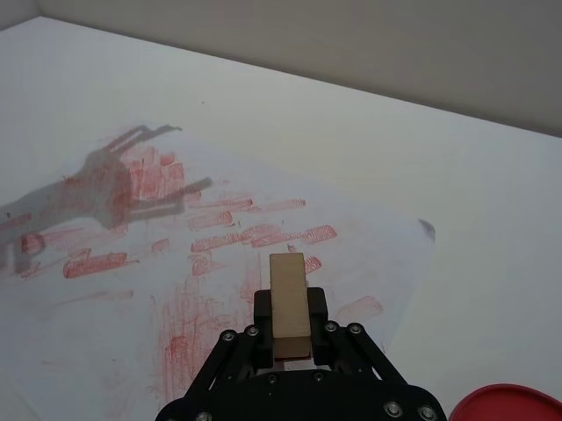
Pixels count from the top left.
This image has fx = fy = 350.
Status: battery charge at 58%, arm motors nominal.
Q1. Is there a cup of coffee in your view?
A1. No, I don't see a cup of coffee.

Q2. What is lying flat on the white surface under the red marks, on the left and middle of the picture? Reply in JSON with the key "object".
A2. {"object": "sheet of white paper"}

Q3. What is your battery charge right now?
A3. My battery charge is at 58%.

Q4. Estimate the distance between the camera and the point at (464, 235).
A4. 23 cm

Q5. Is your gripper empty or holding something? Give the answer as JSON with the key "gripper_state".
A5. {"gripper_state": "holding something"}

